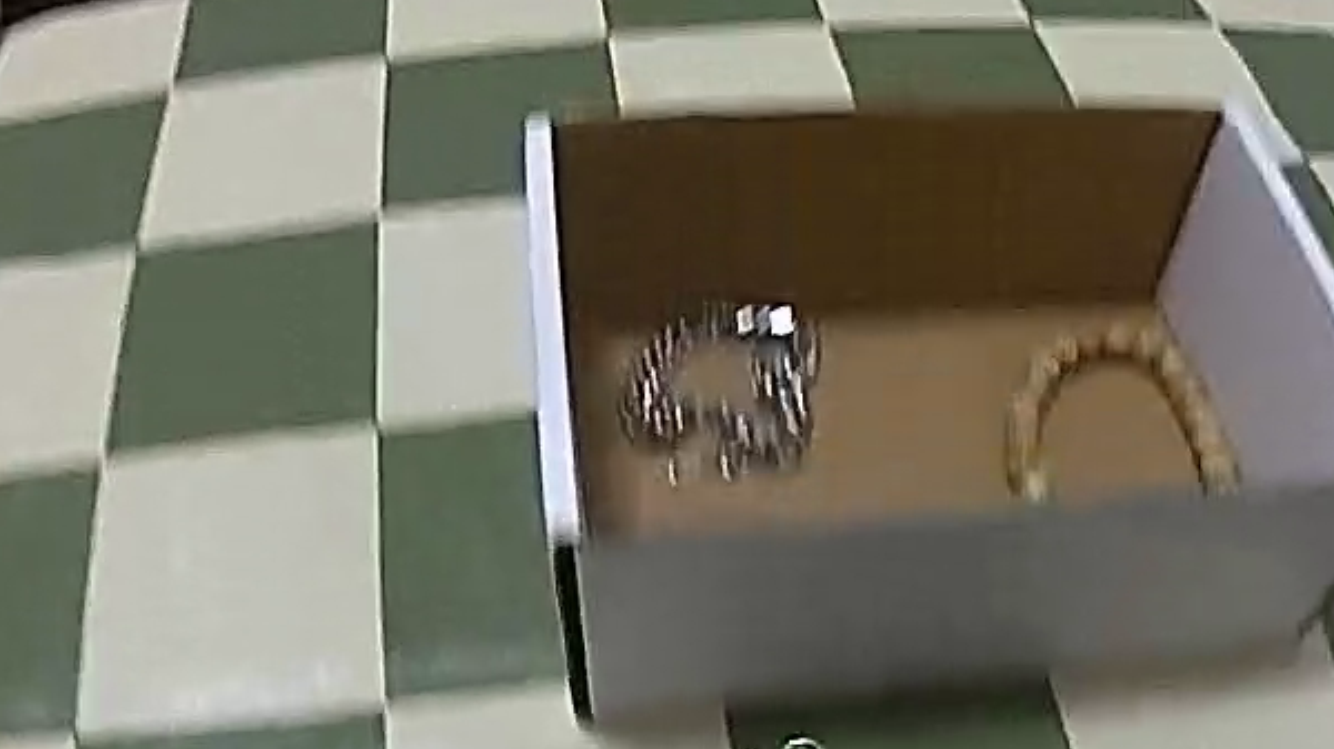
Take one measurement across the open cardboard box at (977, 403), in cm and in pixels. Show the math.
Real size: about 13.8 cm
Opposite edges: (956, 109), (999, 690)
Size in the image = sqrt((999 - 956)^2 + (690 - 109)^2) = 583 px
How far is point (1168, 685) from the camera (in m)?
0.305
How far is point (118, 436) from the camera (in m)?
0.321
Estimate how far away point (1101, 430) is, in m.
0.345
